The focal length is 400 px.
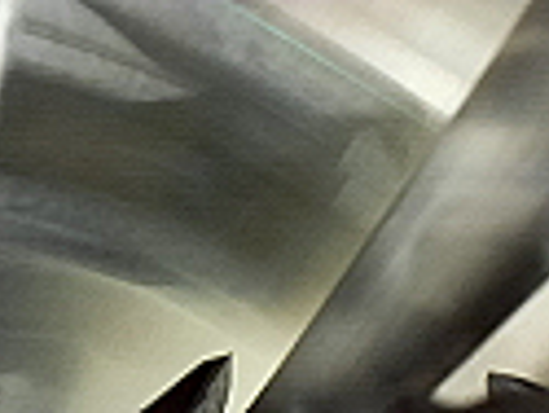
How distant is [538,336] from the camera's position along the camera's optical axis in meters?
0.722

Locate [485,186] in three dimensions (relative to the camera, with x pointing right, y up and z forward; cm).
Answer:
(5.1, 0.5, 9.2)

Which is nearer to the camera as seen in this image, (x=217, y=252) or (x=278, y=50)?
(x=278, y=50)

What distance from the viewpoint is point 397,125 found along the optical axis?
0.525 ft

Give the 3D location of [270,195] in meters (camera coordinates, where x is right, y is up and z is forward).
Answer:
(-0.002, 0.005, 0.194)

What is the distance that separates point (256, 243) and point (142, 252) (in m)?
0.063

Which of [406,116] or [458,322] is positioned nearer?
[458,322]

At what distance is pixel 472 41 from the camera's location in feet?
0.424

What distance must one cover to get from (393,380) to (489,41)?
0.110 metres

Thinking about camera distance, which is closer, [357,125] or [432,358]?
[432,358]

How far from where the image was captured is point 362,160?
173 millimetres

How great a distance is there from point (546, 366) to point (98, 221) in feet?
2.847

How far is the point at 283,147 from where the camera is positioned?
0.175 m

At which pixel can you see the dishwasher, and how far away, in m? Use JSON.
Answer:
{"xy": [151, 221], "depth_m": 0.209}

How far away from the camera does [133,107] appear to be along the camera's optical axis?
0.538 ft

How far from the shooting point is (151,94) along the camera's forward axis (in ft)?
0.523

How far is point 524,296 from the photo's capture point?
0.101 m

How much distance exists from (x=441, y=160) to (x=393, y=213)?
18 millimetres
